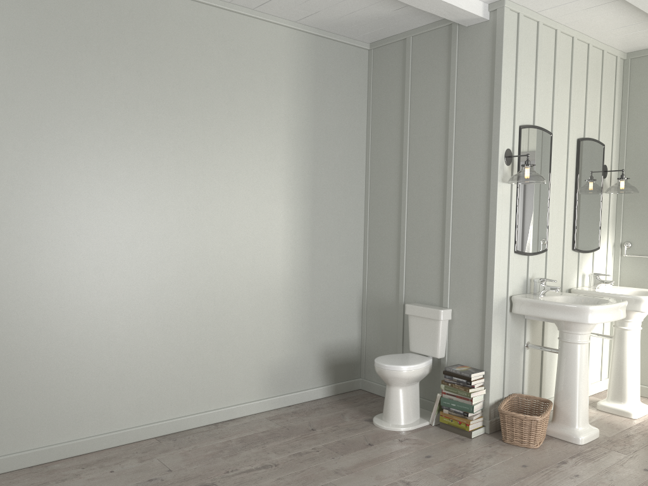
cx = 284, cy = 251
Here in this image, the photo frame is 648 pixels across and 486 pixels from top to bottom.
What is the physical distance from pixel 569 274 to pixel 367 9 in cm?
245

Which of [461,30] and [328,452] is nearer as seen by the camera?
[328,452]

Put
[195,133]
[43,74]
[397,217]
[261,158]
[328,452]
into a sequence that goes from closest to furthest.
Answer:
[43,74] < [328,452] < [195,133] < [261,158] < [397,217]

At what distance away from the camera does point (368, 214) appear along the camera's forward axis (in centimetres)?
448

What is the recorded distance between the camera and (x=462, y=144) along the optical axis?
3.78 metres

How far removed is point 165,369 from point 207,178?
1.25m

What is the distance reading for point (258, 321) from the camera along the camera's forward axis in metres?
3.94

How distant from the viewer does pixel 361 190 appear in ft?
14.7

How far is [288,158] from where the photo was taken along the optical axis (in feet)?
13.2

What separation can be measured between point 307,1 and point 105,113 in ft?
4.86

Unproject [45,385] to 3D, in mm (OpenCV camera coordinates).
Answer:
(-1321, 737, 3091)

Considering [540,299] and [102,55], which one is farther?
[540,299]

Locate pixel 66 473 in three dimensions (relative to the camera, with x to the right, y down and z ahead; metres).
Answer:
(-1.17, 1.18, 2.99)

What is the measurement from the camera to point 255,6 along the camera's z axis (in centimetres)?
369

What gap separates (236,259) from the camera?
380cm

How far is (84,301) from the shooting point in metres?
3.19

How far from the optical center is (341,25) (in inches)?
159

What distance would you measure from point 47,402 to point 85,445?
35 cm

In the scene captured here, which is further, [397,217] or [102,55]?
[397,217]

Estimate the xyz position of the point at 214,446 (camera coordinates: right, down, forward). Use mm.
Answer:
(-424, 1176, 3378)

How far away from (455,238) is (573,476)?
1586 mm

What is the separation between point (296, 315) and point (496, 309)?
139 centimetres

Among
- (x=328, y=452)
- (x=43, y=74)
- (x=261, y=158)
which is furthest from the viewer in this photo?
(x=261, y=158)
